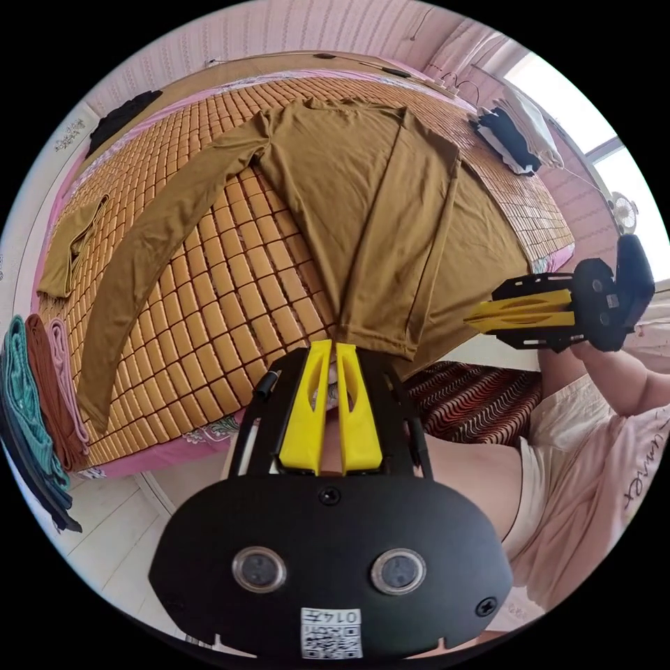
Depth-wise, point 479,211 or point 353,167: which comes first? -> point 353,167
How far is it from point 285,244 over to point 353,167 in mm? -> 164 millimeters
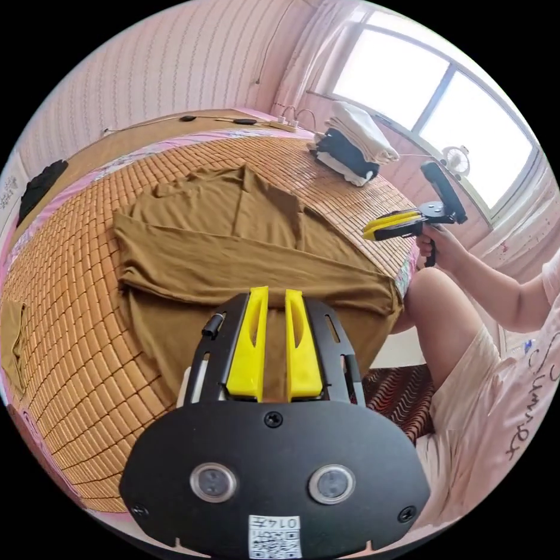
Depth-wise, point 362,171 or point 279,251: which comes first? -> point 279,251
How far is it from point 297,237 over to point 213,232 in mm? -> 159 millimeters
